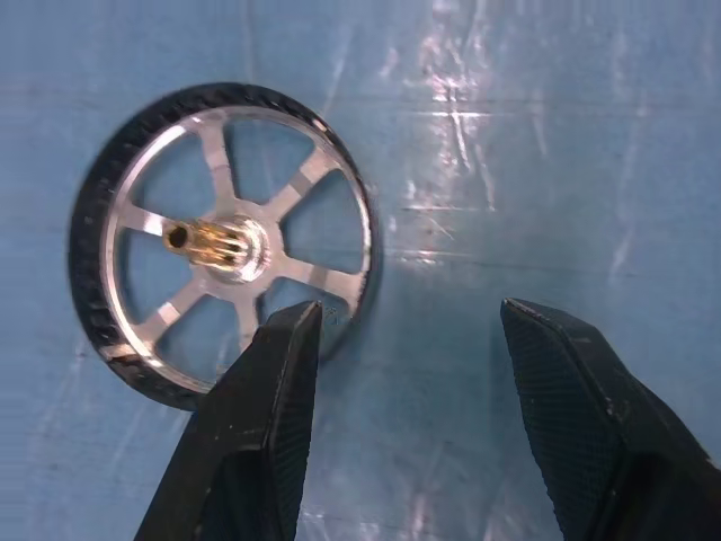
(1) From this vantage point, how far off is the surface at (679,254)?
a: 40 mm
b: 115 mm
c: 57 mm
d: 81 mm
Solution: b: 115 mm
(2) Checking: how far is the surface at (357,176) from my camera right now?
a: 45 mm
b: 125 mm
c: 75 mm
Solution: b: 125 mm
(3) What distance separates the surface at (169,228) from the camera?
a: 119 mm
b: 191 mm
c: 74 mm
Solution: a: 119 mm
(4) Give me the depth of the surface at (362,67).
a: 129 mm
b: 252 mm
Solution: a: 129 mm
(5) Can you tell how far the surface at (311,115) is from the camera?
a: 124 mm
b: 57 mm
Solution: a: 124 mm
